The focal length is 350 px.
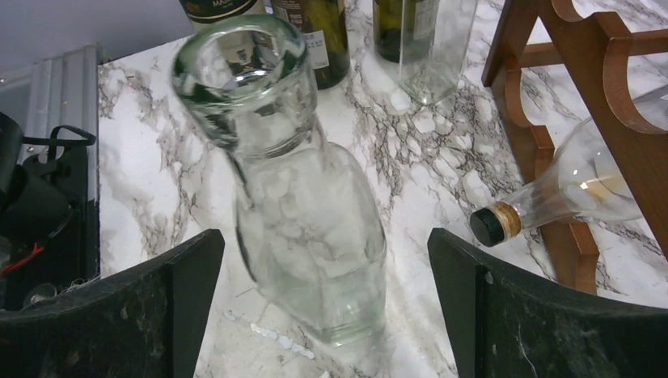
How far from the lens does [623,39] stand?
0.20 meters

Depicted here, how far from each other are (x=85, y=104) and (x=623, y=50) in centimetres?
56.0

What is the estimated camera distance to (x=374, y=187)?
346 mm

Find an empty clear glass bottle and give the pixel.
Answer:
(306,214)

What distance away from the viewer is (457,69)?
1.191 ft

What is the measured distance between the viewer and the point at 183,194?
1.215ft

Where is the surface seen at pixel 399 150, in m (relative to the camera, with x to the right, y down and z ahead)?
(0.069, -0.040, 0.364)

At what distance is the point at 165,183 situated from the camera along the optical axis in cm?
38.1

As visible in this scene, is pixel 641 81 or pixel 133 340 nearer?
pixel 133 340

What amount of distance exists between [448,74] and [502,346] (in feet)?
1.09

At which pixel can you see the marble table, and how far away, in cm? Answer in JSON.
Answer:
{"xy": [141, 181], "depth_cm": 38.7}

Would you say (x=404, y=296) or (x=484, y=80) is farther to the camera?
(x=484, y=80)

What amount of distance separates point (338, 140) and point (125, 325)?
0.32m

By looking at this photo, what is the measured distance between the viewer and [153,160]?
39.9 cm

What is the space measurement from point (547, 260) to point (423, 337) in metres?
0.12

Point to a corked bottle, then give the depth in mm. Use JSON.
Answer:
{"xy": [560, 198], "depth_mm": 261}

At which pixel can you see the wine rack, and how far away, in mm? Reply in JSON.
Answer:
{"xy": [521, 118], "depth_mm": 339}

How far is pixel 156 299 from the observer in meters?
0.10

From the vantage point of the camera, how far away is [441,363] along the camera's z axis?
0.26 metres

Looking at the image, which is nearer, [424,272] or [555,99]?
[424,272]

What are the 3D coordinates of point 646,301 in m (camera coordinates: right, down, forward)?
(0.244, 0.088, 0.266)
